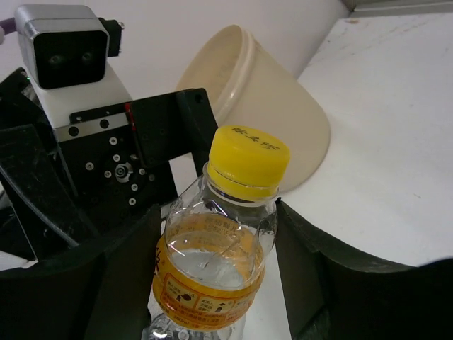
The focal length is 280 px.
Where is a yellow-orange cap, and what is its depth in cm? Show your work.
Pixel: (249, 159)
Edges: (210, 151), (282, 175)
Apparent size = sqrt((282 - 210)^2 + (175 - 151)^2) = 76 px
True size ≈ 3.1 cm
Distance from the camera = focal length * true size / apparent size = 280 * 3.1 / 76 = 11.4 cm
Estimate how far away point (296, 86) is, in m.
0.461
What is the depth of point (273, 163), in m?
0.109
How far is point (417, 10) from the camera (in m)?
0.483
